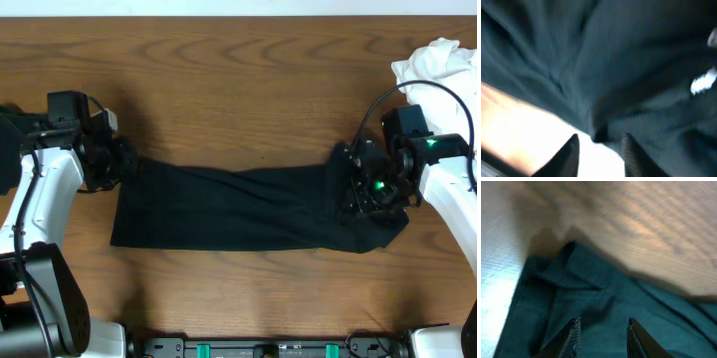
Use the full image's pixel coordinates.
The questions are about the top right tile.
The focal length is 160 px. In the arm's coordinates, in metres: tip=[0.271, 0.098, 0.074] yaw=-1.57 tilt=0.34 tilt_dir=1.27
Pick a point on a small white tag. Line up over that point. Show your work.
Small white tag: pixel (703, 80)
Where the gripper would land: (626, 97)
Offset right in the picture ≈ 0.067 m
Offset up in the picture ≈ 0.025 m
Picture right, in the arm's axes = (cos(yaw), sin(yaw)) = (cos(-1.57), sin(-1.57)) = (0.001, -1.000)
Picture up, in the arm's axes = (-sin(yaw), cos(yaw)) = (1.000, 0.001)
Move = offset right × picture right + offset up × picture up = 0.067 × (0.001, -1.000) + 0.025 × (1.000, 0.001) = (0.025, -0.067) m
New position = tip + move = (0.271, 0.098) + (0.025, -0.067) = (0.296, 0.031) m
Length of the move = √(0.025² + (-0.067)²) = 0.072 m
Lined up to begin with (within 0.02 m)? 0.072 ≥ 0.02, so no
